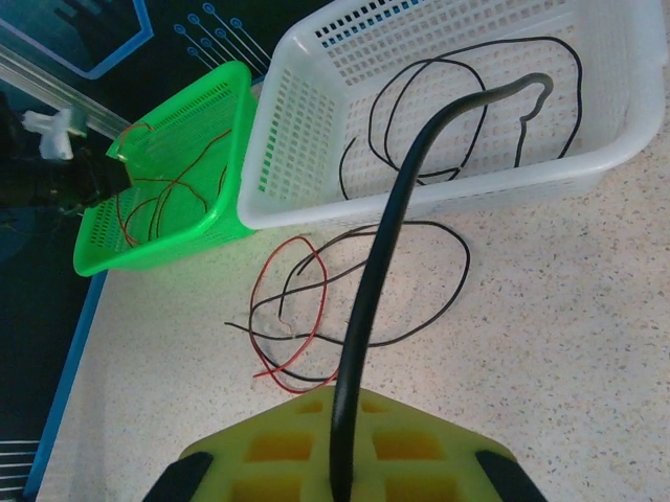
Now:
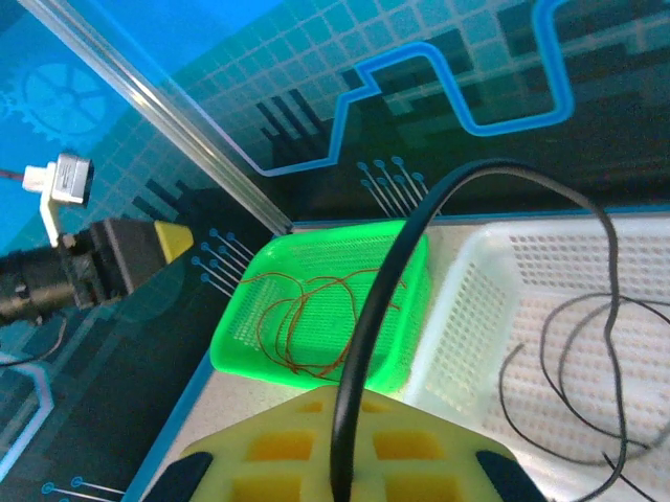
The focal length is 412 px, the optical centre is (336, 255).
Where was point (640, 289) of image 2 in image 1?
[436, 44]
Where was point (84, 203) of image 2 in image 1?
out of view
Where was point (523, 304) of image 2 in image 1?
[352, 106]
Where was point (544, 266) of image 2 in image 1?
[356, 55]
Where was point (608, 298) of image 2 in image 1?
[416, 66]
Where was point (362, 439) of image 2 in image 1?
on the gripper
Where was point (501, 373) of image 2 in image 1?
[340, 170]
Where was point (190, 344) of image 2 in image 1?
[67, 278]
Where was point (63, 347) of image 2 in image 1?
out of view
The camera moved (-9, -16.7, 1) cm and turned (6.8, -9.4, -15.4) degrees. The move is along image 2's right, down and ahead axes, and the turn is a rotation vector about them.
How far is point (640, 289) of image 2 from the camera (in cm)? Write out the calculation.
Match in image 1: (436, 44)
Lens distortion: small
Corrected for the turn = (436, 44) rotated by (-6.8, 9.4, 15.4) degrees = (552, 134)
Shift in y = 134 - 289 = -155 px
Pixels from centre = 134 - 255 = -121 px
Depth = (focal length * move down - pixels from centre * move ahead) / shift = (412 * (-16.7) - (-121) * 1) / (-155) = (-6880.4 - (-121)) / (-155) = -6759.4 / (-155) = 43.6 cm
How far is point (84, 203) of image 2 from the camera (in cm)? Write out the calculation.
Match in image 1: out of view, so can't triangulate
Depth: about 35.0 cm
